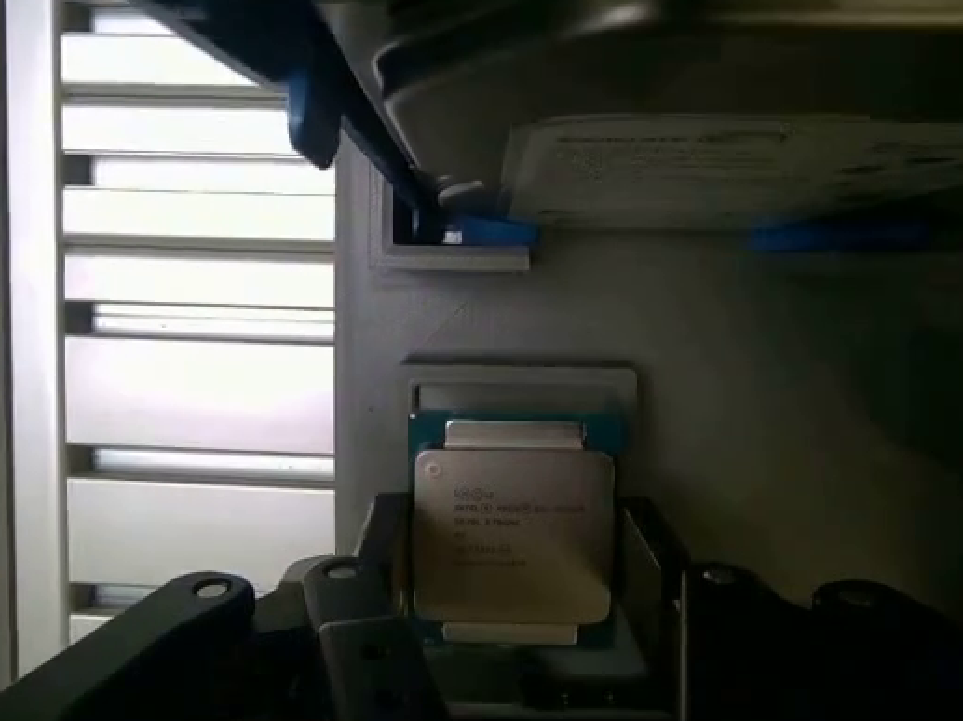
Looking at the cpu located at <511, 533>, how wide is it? 3.8 cm.
